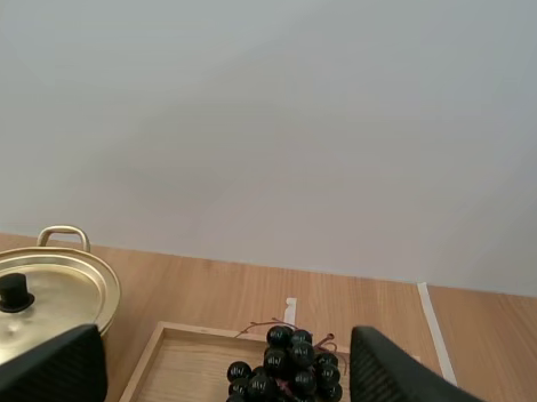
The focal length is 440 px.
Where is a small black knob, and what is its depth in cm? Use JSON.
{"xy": [16, 298], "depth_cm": 36.1}
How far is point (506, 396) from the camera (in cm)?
41.6
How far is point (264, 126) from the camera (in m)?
0.478
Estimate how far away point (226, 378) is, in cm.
40.3
